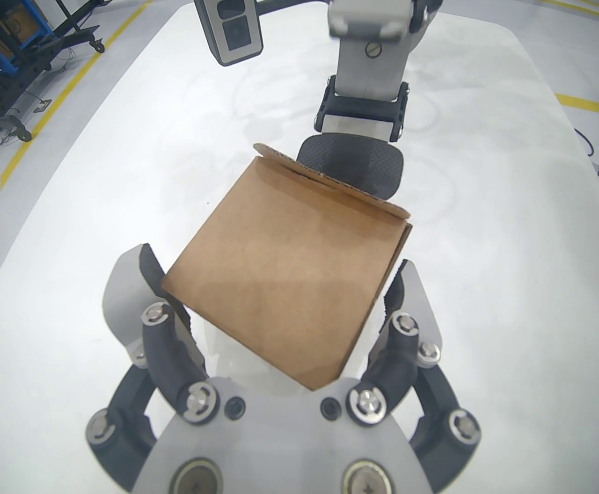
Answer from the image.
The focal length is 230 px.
viewer distance to point column 435, row 367 ... 78 mm.
point column 397, row 421/point column 472, row 122 closer to camera ... Point column 397, row 421.
3D dist point column 140, row 17 to point column 426, row 393 ... 3091 mm.
distance camera to point column 426, row 393 ... 74 mm.
point column 369, row 206 observed depth ... 104 mm.
farther target (point column 244, row 273, point column 140, row 17) ... Point column 140, row 17.
Euclidean distance point column 472, row 122 to point column 435, row 367 ... 284 mm.
